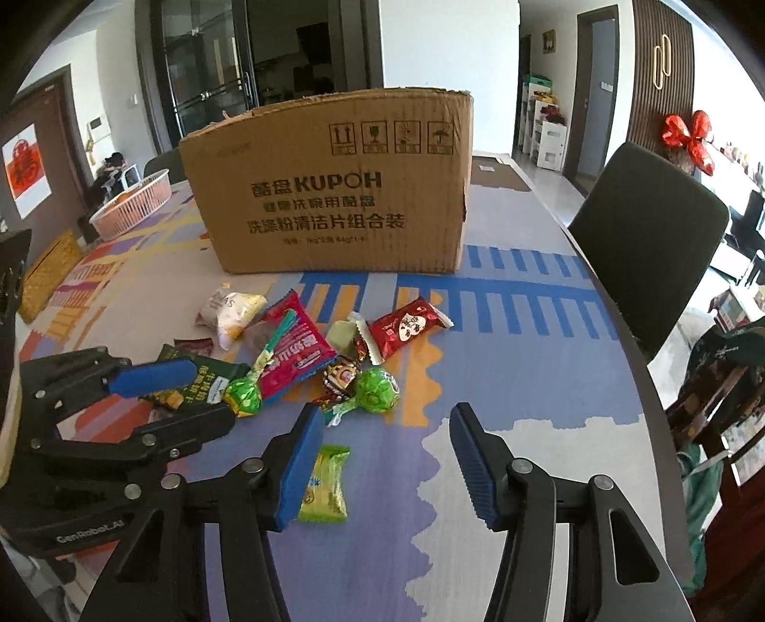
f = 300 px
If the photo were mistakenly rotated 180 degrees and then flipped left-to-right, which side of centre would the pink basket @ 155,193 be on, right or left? Left.
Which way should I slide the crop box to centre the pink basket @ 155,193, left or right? Left.
